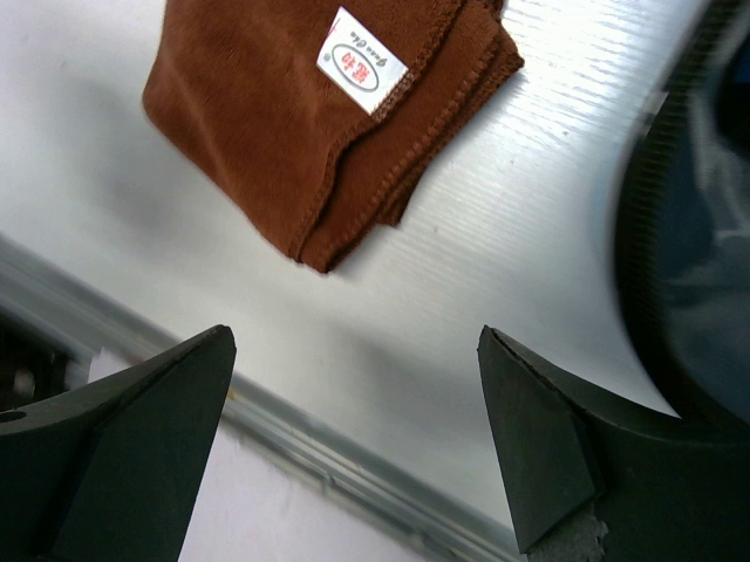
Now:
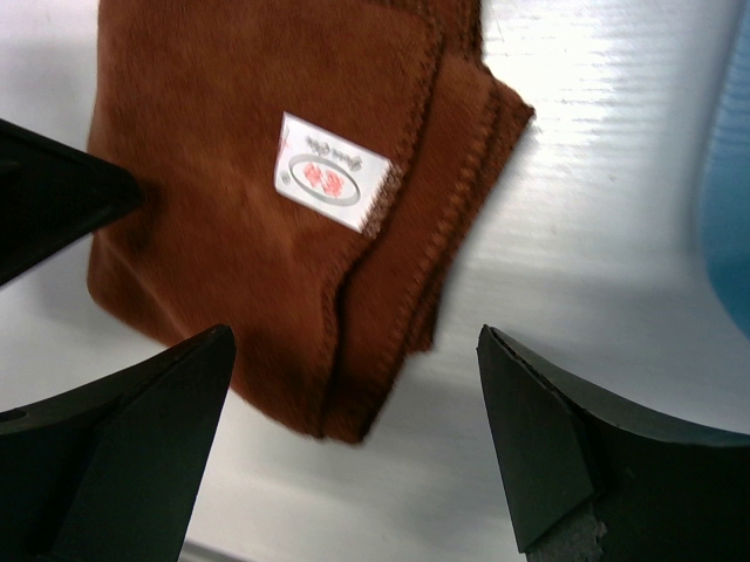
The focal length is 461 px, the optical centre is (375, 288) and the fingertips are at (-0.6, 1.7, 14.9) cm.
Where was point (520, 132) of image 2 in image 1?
[508, 76]
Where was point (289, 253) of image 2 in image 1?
[313, 117]
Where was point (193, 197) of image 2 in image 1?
[250, 50]
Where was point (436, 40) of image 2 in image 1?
out of view
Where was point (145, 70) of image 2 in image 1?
out of view
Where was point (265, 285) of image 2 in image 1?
[288, 135]
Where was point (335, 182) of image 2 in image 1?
[363, 70]
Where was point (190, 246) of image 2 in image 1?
[238, 89]
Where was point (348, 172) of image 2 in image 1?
[374, 66]
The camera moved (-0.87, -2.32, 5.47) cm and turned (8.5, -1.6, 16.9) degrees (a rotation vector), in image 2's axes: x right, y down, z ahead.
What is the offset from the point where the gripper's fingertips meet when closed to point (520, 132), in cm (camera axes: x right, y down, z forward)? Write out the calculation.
Match in image 1: (508, 76)
Lens distortion: small
With the camera's turn undone = (508, 76) rotated by (-8.5, 1.6, -16.9) degrees = (459, 123)
Shift in x = 459 - 520 = -61 px
Pixels from centre = 459 - 375 = 84 px
Depth = (focal length * move right - pixels from centre * move ahead) / shift = (461 * (-0.87) - 84 * 5.47) / (-61) = (-401.07 - 459.48) / (-61) = -860.55 / (-61) = 14.1 cm
Right of the camera = (x - centre x) * depth / focal length = (520 - 375) * 14.1 / 461 = 4.4 cm
Down from the camera = (y - centre y) * depth / focal length = (132 - 288) * 14.1 / 461 = -4.8 cm
From the fingertips = (right, down, depth) - fingertips = (4.4, -4.8, 14.1) - (-0.6, 1.7, 14.9) = (5.0, -6.5, -0.8) cm
Would closing now pinch that exact spot? no
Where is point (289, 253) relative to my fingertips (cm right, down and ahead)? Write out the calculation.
Match in image 1: (313, 117)
Lens distortion: small
With the camera's turn undone = (313, 117) rotated by (-8.5, 1.6, -16.9) degrees = (293, 213)
Shift in y = 213 - 253 = -40 px
Pixels from centre = 213 - 288 = -75 px
Depth = (focal length * move down - pixels from centre * move ahead) / shift = (461 * (-2.32) - (-75) * 5.47) / (-40) = (-1069.52 - (-410.25)) / (-40) = -659.27 / (-40) = 16.5 cm
Right of the camera = (x - centre x) * depth / focal length = (289 - 375) * 16.5 / 461 = -3.1 cm
Down from the camera = (y - centre y) * depth / focal length = (253 - 288) * 16.5 / 461 = -1.3 cm
From the fingertips = (right, down, depth) - fingertips = (-3.1, -1.3, 16.5) - (-0.6, 1.7, 14.9) = (-2.5, -3.0, 1.6) cm
Would closing now pinch that exact spot? no
